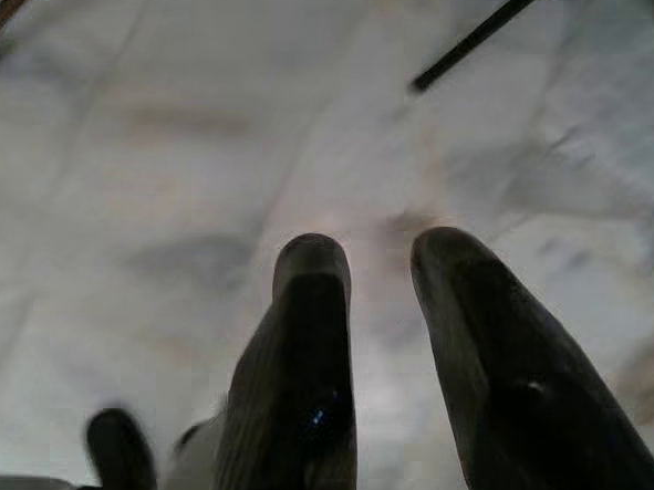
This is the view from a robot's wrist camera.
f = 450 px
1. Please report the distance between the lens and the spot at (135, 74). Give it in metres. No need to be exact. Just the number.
0.74
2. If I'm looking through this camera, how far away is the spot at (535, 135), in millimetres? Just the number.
698
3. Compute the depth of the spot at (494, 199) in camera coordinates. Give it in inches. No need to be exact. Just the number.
26
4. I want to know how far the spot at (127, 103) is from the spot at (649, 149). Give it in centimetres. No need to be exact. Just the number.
86
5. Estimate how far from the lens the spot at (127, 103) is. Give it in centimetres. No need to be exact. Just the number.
73
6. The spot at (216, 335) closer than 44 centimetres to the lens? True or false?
false
